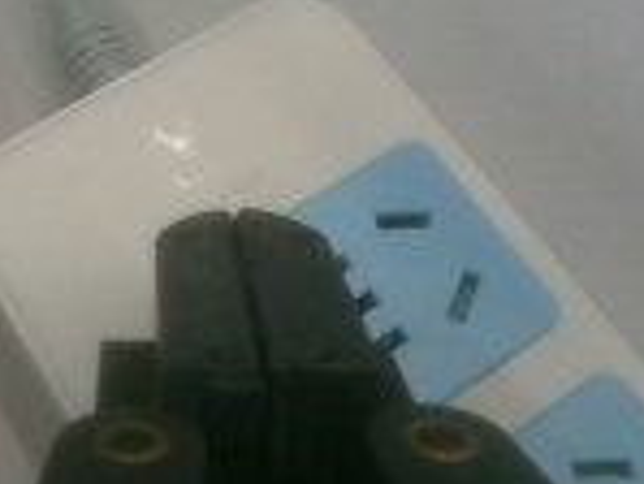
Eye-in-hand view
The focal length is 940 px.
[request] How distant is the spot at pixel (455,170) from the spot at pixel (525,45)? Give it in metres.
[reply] 0.055
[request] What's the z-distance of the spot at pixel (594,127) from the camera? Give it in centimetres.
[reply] 18.4
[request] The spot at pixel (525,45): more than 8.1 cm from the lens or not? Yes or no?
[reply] Yes.
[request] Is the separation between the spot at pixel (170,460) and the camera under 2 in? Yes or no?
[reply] No.
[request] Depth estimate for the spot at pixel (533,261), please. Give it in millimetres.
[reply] 140
